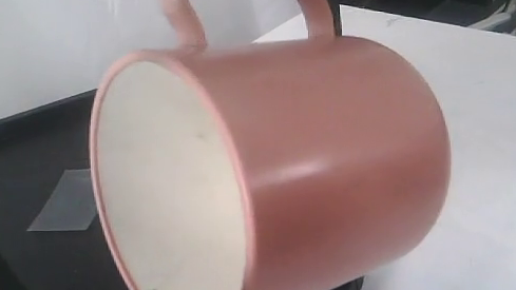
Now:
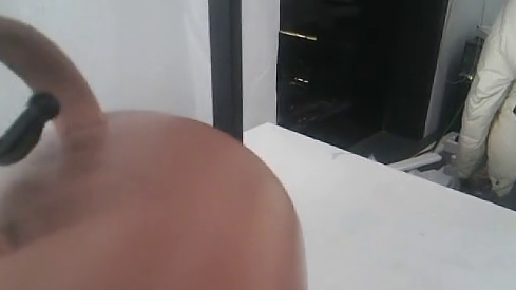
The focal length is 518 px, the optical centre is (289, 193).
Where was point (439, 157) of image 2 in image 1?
[510, 16]
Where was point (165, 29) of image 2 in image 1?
out of view
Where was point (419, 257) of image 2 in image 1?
[477, 103]
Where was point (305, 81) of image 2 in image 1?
out of view
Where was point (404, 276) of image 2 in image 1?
[462, 121]
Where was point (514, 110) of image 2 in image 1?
out of view
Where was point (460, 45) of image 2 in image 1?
out of view
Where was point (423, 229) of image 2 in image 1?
[481, 77]
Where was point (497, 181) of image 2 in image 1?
out of view
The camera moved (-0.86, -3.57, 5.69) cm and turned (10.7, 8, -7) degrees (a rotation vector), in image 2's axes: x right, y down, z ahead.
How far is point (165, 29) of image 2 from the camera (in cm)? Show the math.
In image 1: out of view, so can't triangulate
Depth by eye ≈ 66.0 cm
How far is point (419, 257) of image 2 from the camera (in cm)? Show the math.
In image 1: (477, 103)
Lens distortion: small
Corrected for the turn = (477, 103) rotated by (-10.7, -8, 7) degrees = (400, 220)
Shift in y = 220 - 257 = -37 px
Pixels from centre = 220 - 193 = 27 px
Depth = (focal length · move down - pixels from centre · move ahead) / shift = (518 · (-3.57) - 27 · 5.69) / (-37) = (-1849.26 - 153.63) / (-37) = -2002.89 / (-37) = 54.1 cm
